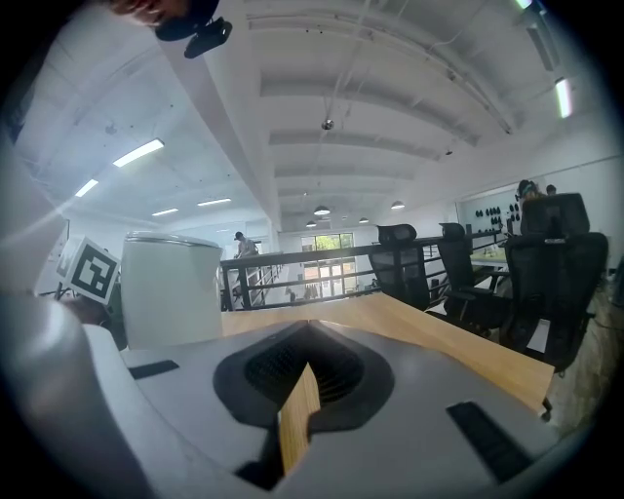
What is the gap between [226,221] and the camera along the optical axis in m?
5.38

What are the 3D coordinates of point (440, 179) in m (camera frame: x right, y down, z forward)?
(4.554, -2.399, 3.978)

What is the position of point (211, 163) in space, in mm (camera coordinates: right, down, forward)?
(-2922, -2445, 3451)

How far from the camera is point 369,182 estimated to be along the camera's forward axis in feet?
17.69

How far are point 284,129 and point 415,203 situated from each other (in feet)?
17.53

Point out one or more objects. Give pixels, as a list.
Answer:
- kettle (172, 287)

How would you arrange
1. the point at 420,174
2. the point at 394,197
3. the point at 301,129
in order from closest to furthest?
the point at 301,129 < the point at 420,174 < the point at 394,197

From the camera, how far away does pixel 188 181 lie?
399.3 cm

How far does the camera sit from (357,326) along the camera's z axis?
1.579 ft

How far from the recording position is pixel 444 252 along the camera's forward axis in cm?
104.5

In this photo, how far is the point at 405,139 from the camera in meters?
3.16

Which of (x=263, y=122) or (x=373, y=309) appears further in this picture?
(x=263, y=122)

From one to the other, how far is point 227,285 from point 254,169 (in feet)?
5.66

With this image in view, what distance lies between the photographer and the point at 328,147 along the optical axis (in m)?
3.56

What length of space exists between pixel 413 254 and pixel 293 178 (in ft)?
15.78

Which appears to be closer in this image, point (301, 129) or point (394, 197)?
point (301, 129)

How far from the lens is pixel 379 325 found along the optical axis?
0.47 meters

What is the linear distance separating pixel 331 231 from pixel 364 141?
3929 millimetres
